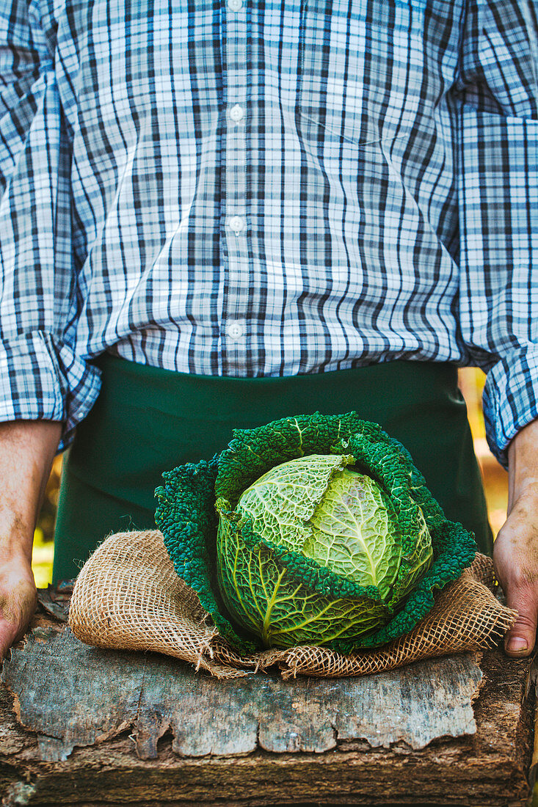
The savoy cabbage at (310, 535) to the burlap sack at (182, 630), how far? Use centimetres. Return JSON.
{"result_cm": 13.8}

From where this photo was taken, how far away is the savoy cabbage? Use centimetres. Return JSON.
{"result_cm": 76.7}

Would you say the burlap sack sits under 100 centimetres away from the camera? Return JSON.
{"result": true}

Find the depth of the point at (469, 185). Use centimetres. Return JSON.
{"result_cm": 102.7}

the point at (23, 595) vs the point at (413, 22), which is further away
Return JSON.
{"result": "point at (413, 22)"}

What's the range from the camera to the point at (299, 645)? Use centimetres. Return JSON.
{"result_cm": 75.4}

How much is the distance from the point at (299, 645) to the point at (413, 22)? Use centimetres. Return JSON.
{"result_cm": 68.0}

